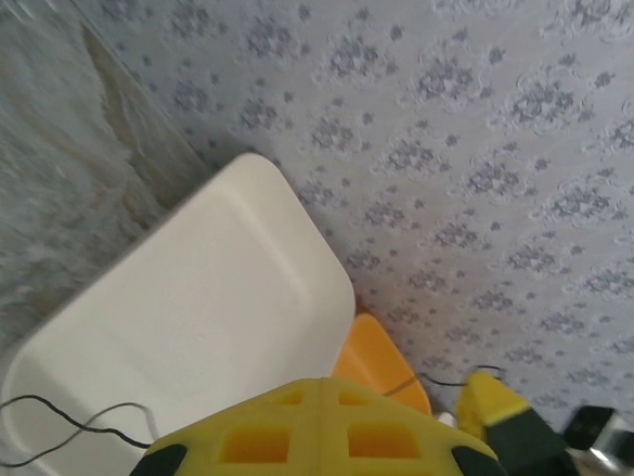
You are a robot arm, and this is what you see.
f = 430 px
**Question:** What's the depth of the point at (626, 110) in this frame? No need to be exact.
**Answer:** 36 cm

**Question:** Quick check: how far is the point at (600, 68) from the point at (364, 51)? No need to be exact.
**Answer:** 20 cm

**Question:** From this vantage point, how far off is the point at (600, 68)? No need to be exact.
**Answer:** 34 cm

**Question:** Please report the distance between the lens and the point at (35, 23). No need to be exact.
**Answer:** 40 cm

**Question:** Give the 3D distance separating the point at (609, 284) and the point at (393, 5). No need to be exact.
**Answer:** 38 cm

